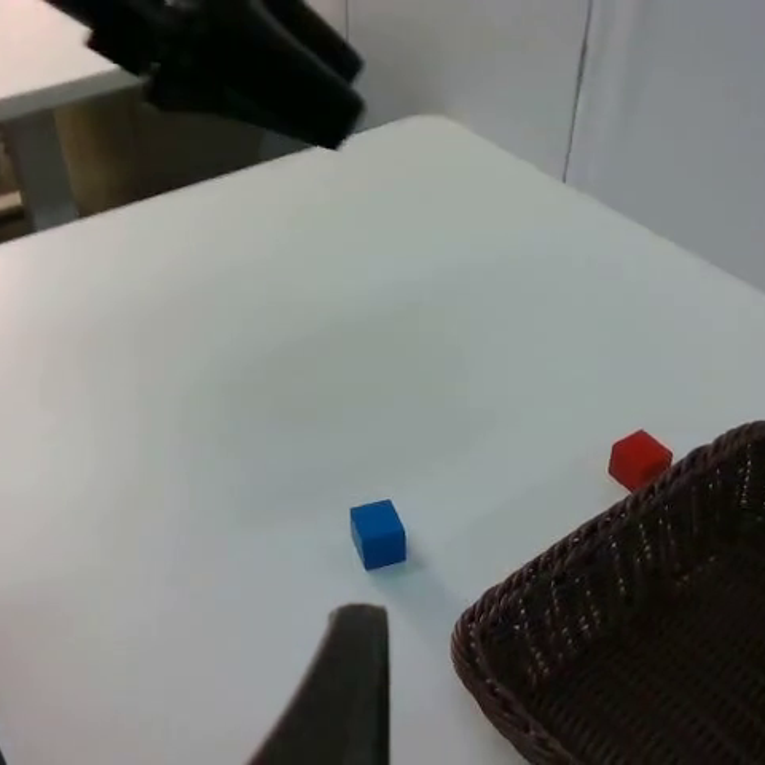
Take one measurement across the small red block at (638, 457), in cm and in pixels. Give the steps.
True size ≈ 3.6 cm
Opposite edges: (617, 479), (655, 441)
Apparent size = √((655 - 617)² + (479 - 441)²) = 54 px
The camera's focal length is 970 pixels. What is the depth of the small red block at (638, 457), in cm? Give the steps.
Depth = focal length × true size / apparent size = 970 × 3.6 / 54 = 64.7 cm
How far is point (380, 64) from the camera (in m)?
1.170
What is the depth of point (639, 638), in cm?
55.2
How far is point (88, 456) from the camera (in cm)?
68.2
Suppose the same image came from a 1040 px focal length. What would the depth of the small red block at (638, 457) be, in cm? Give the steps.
Depth = focal length × true size / apparent size = 1040 × 3.6 / 54 = 69.3 cm
